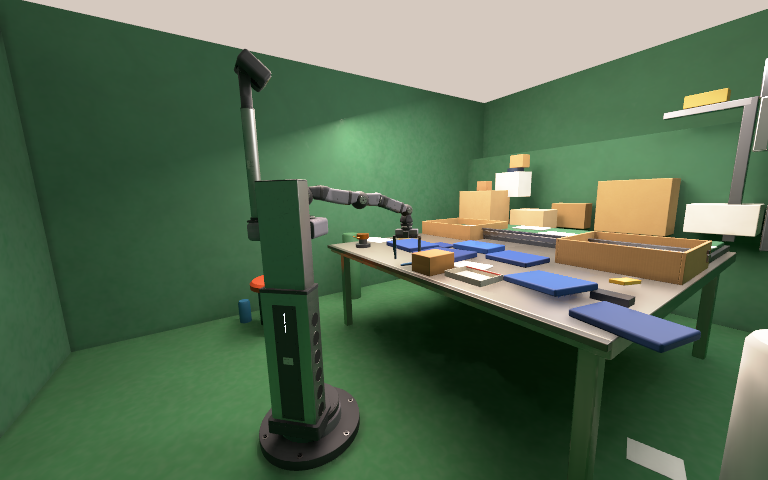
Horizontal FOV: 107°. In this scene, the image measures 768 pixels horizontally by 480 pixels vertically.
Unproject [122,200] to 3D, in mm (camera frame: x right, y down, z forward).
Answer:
(-2058, -311, 2256)

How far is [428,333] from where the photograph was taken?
234.2 centimetres

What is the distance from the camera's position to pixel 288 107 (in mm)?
2838

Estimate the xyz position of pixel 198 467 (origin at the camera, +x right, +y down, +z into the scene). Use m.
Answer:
(-0.795, 0.975, 1.228)

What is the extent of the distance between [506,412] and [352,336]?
48.41 inches

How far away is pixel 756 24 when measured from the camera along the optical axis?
223.5cm

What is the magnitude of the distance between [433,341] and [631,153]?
2.56m

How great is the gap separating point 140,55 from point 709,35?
4.66 m

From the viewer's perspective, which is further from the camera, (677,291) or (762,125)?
(762,125)

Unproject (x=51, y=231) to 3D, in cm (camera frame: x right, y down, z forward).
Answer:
(-240.0, -6.1, 206.9)

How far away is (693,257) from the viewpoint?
1258 millimetres

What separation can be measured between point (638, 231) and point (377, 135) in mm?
2751

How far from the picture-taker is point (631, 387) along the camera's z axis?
64.83 inches

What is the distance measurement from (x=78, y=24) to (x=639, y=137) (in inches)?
180.43

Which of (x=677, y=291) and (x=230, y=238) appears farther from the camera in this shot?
(x=230, y=238)

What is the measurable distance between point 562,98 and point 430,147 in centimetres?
163.6

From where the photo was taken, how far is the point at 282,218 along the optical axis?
3.713ft

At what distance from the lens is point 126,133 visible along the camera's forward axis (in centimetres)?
222.3

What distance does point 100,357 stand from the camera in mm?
2115

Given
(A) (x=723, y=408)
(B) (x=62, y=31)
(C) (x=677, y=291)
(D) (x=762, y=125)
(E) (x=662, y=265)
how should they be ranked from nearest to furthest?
(C) (x=677, y=291), (E) (x=662, y=265), (A) (x=723, y=408), (D) (x=762, y=125), (B) (x=62, y=31)

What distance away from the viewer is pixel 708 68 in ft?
8.08

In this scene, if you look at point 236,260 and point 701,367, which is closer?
point 701,367

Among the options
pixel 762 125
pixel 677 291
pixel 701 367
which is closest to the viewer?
pixel 677 291
